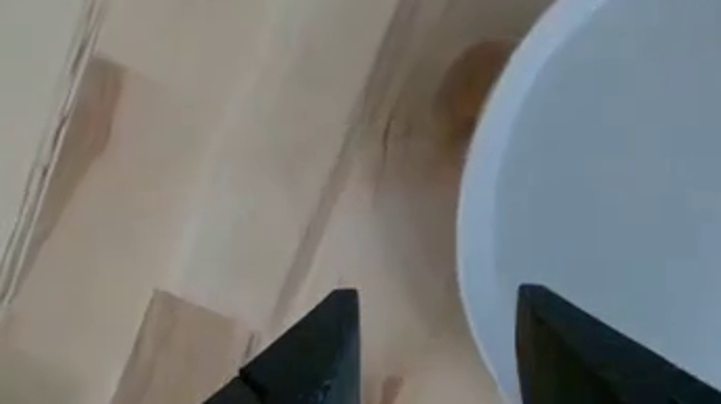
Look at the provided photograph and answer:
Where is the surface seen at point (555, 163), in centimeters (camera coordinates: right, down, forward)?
(6.0, -1.2, 20.7)

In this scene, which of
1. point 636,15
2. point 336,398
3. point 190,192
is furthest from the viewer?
point 190,192

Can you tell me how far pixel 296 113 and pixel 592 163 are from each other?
0.092 m

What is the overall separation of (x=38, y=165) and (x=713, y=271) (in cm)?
21.8

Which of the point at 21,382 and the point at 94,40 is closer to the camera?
the point at 94,40

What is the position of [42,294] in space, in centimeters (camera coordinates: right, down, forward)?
(-10.7, 3.1, 23.0)

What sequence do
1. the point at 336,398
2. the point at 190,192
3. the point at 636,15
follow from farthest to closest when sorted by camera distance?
the point at 190,192 → the point at 636,15 → the point at 336,398

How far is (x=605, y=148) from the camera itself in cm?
20.5

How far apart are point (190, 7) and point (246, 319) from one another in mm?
101

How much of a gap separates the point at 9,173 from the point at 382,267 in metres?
0.125

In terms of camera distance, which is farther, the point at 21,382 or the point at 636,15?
the point at 21,382

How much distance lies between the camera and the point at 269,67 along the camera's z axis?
20.8 centimetres

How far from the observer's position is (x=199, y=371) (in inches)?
9.13

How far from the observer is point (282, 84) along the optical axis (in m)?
0.209

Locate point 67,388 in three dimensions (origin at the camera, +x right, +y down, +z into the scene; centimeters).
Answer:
(-10.2, 6.5, 23.7)

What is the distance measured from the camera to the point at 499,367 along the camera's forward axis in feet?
0.679

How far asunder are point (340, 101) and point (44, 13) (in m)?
0.095

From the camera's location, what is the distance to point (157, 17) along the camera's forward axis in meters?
0.207

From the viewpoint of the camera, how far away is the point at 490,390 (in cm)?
22.6

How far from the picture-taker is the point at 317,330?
0.285 ft

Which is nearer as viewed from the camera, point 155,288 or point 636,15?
point 636,15

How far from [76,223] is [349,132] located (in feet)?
0.311

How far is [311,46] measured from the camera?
0.206 metres
